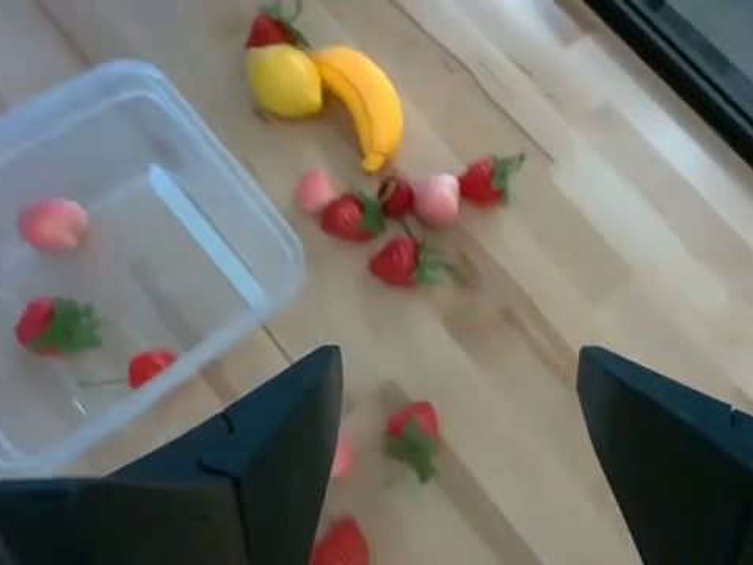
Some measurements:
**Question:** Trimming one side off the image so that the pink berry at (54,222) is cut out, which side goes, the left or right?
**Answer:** Left

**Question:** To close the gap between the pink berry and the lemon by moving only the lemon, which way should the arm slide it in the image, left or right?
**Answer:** Left

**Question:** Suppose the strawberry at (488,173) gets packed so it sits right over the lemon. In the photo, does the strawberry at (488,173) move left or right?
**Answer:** Left

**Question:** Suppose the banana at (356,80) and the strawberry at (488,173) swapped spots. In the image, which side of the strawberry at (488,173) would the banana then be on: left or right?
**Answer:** Right

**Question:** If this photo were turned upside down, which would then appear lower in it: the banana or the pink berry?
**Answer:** The banana

